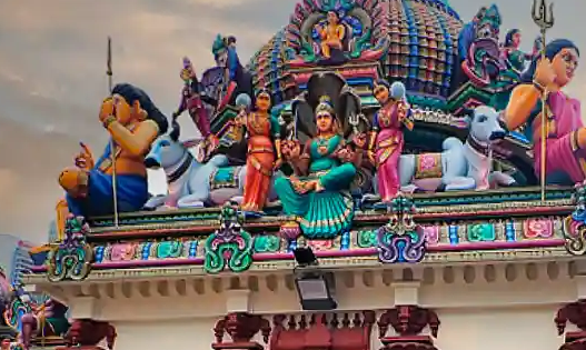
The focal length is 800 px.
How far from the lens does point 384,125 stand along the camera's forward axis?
13.0 m

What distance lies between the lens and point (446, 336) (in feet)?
37.7

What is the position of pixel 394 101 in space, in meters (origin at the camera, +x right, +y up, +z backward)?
(1.65, 1.19, -13.03)

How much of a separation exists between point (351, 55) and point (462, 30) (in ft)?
12.0

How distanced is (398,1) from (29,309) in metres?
13.4

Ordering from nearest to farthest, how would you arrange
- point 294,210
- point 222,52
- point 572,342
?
point 572,342
point 294,210
point 222,52

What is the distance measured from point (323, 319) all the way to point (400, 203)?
2140 millimetres

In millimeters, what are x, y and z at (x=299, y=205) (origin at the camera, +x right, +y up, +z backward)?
(111, -485, -12823)

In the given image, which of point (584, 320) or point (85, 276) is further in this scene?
point (85, 276)

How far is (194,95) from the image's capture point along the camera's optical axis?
1665 centimetres

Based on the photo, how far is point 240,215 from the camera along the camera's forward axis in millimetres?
12758

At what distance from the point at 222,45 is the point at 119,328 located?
6410mm

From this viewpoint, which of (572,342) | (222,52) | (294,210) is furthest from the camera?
(222,52)

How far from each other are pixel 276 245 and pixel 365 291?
1594mm

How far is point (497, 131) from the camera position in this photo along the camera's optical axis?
12834mm

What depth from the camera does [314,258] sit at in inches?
459

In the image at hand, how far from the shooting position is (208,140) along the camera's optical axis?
1574 centimetres

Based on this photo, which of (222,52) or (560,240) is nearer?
(560,240)

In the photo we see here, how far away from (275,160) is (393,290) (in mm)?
3238

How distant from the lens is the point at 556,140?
12326mm

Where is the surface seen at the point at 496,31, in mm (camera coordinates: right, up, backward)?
(4097, 2878, -16118)

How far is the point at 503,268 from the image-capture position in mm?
11254
